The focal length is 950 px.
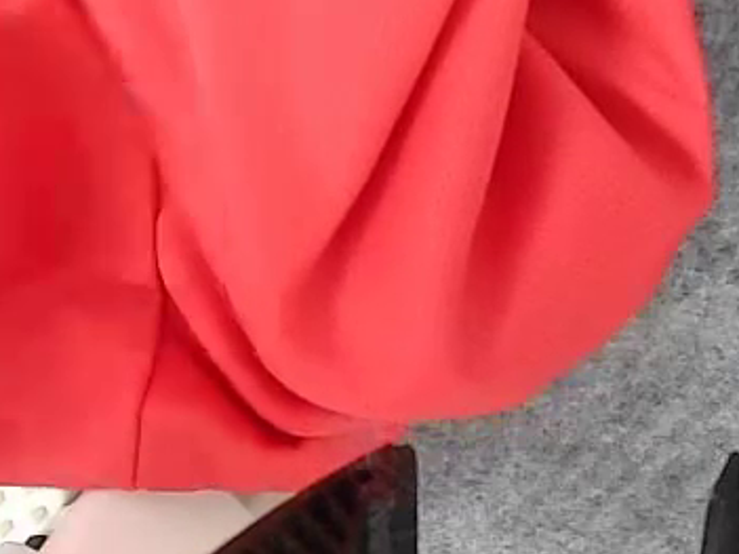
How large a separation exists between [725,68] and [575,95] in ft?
0.095

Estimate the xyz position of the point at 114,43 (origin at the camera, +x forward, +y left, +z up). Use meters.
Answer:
(0.179, 0.045, 0.042)

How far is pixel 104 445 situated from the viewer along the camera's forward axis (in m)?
0.189

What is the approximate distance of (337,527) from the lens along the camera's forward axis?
11.4cm

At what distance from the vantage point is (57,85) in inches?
7.14

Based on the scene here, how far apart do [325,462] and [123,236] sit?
2.37 inches

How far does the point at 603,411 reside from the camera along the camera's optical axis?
0.196 meters

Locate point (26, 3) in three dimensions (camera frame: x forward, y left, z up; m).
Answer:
(0.176, 0.059, 0.047)

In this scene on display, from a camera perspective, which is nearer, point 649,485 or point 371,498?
point 371,498

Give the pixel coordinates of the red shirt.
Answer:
[314,234]

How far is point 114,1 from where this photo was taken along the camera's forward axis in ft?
0.570

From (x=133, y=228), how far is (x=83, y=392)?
33 millimetres

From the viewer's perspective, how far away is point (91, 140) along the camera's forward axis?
0.609 feet

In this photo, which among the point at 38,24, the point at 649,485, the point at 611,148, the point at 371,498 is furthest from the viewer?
the point at 649,485

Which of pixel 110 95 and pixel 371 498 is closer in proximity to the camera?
pixel 371 498

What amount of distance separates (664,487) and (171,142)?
0.125 metres

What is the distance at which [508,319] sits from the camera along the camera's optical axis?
6.40 inches

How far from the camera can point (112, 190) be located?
18.9cm
